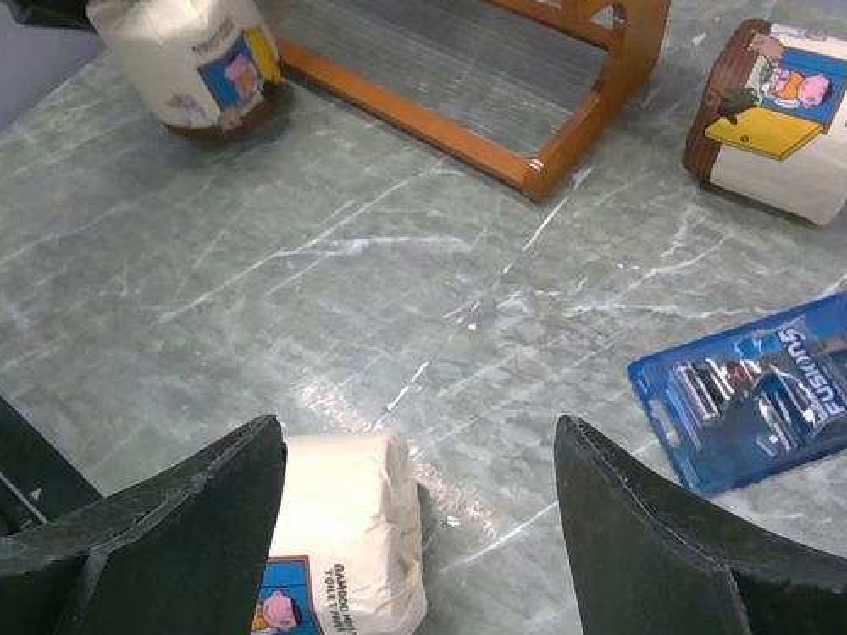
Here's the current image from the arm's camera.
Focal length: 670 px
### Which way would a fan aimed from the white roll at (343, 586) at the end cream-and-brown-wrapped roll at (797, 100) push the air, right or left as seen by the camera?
right

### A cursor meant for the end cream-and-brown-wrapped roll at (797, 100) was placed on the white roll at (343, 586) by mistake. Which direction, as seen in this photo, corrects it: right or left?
right

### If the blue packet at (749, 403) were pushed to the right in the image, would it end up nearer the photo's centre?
no

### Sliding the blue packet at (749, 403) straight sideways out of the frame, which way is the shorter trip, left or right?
right

